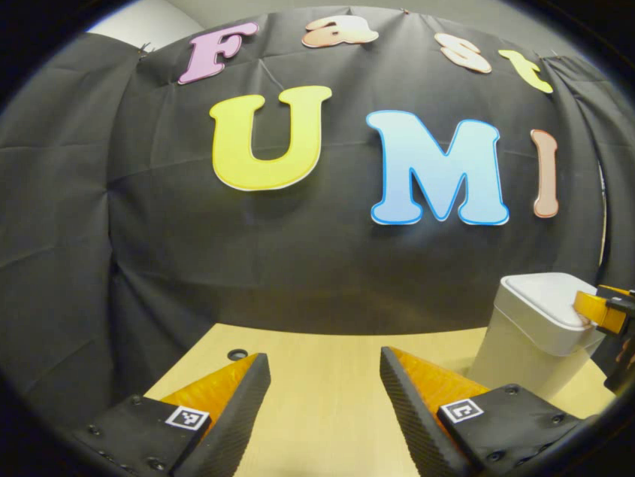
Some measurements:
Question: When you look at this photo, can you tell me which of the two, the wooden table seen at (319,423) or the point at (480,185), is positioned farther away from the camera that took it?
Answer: Looks like the point at (480,185).

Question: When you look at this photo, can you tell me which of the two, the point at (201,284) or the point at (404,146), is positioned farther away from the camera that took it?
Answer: Looks like the point at (201,284).

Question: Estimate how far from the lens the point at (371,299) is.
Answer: It's about 60.0 cm away.

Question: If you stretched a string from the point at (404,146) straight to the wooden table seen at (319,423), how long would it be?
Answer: It comes to 71.2 cm.

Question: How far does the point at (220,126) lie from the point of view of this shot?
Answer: 56.6 cm or so.

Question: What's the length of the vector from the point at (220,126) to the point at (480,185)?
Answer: About 71.8 cm, straight-line.

